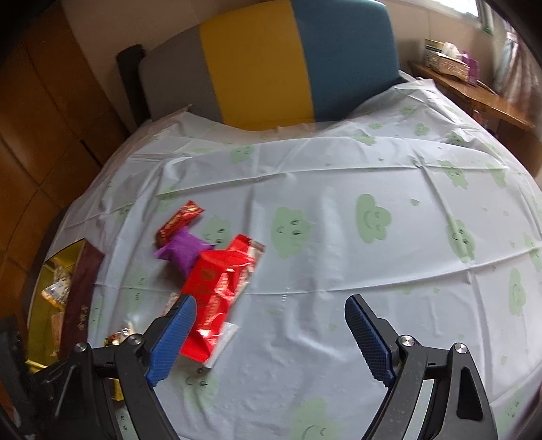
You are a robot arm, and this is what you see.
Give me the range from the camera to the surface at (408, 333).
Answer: 14.0cm
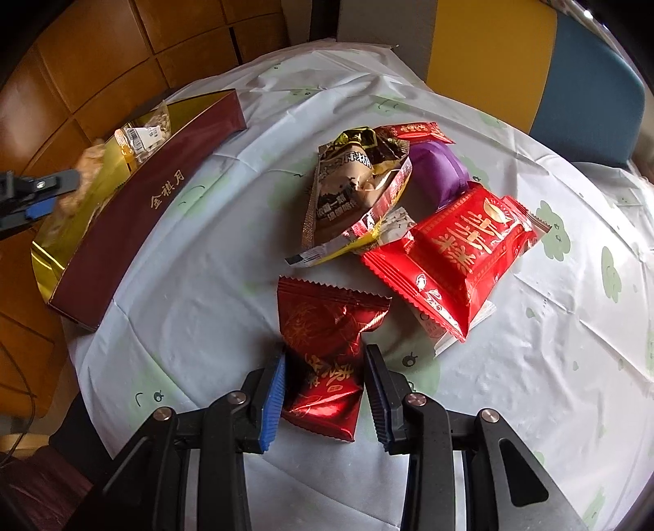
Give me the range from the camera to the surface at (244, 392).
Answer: 7.9cm
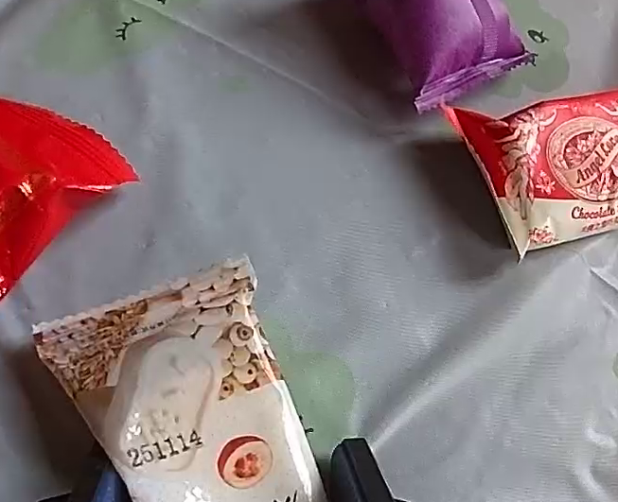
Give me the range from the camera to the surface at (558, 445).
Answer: 12.8cm
